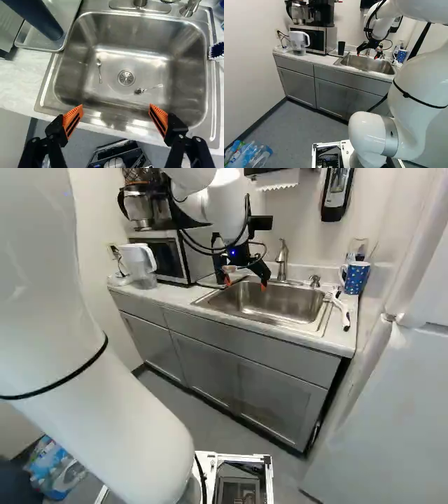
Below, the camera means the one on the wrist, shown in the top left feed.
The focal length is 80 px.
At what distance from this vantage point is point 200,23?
0.320 metres

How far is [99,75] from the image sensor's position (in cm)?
53.4

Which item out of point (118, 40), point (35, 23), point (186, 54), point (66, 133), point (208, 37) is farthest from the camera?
point (118, 40)

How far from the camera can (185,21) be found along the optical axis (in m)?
0.327

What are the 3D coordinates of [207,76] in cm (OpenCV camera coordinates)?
(31.7, -3.6, 28.0)

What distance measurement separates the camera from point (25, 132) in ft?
3.716

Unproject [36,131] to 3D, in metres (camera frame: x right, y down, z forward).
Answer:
(-1.130, 0.637, 1.184)

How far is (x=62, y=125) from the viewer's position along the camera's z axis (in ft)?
0.378

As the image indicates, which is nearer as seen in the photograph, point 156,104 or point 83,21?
point 83,21

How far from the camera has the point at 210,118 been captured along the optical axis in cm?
25.5

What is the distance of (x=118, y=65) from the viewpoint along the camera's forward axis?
0.538 meters

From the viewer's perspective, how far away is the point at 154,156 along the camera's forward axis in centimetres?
100.3

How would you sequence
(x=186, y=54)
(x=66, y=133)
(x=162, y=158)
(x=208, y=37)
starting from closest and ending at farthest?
(x=66, y=133)
(x=208, y=37)
(x=186, y=54)
(x=162, y=158)

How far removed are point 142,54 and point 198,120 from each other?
1.365 feet

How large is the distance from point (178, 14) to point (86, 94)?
1.910 feet

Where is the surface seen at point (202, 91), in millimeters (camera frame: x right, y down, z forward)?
(300, 15, 280)

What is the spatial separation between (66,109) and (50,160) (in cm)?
24.2

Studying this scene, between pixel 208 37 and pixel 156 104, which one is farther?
pixel 156 104

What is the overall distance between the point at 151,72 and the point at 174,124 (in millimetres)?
451

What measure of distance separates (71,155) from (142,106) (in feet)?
4.087

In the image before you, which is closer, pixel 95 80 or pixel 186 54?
pixel 186 54

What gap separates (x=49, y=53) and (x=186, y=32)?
1.913 ft

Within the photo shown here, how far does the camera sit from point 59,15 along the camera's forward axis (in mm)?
375
